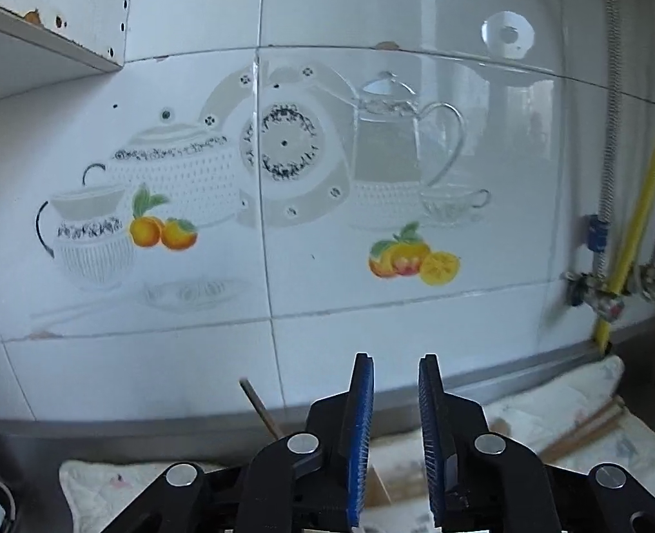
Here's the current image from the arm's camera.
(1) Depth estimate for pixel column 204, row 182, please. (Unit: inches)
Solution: 13.2
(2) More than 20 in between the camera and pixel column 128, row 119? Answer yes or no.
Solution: no
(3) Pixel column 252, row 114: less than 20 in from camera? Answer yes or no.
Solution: yes
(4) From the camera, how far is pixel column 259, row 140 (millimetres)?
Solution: 334
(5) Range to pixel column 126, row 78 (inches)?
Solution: 11.5
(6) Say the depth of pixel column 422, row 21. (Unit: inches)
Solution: 12.6
